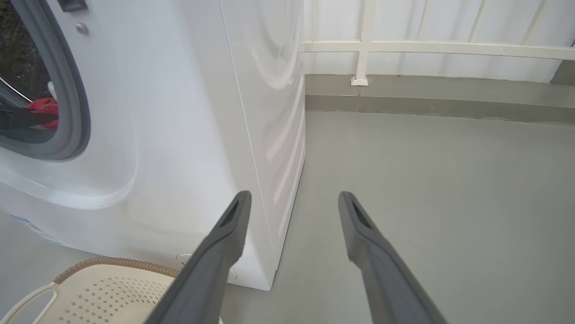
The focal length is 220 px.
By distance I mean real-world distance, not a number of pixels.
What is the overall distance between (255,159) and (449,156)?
0.687 m

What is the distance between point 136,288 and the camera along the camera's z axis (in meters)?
0.355

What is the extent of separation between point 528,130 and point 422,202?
60.6 centimetres

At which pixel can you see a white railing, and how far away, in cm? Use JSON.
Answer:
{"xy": [364, 44], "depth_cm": 83.6}

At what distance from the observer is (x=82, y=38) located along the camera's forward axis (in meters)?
0.159

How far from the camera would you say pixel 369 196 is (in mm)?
574

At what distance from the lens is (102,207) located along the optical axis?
29.8 centimetres

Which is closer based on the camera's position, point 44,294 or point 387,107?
point 44,294

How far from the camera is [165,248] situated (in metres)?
0.340

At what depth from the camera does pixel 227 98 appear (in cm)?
17.9

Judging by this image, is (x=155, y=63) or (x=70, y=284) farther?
(x=70, y=284)

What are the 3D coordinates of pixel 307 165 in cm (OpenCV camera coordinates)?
(6.8, 1.3, 66.9)

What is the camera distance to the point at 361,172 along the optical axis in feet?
2.108

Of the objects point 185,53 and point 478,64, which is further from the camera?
point 478,64

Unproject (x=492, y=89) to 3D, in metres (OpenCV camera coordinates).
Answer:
(0.828, -0.287, 0.834)

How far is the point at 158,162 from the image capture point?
206 millimetres

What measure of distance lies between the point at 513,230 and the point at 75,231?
0.907m
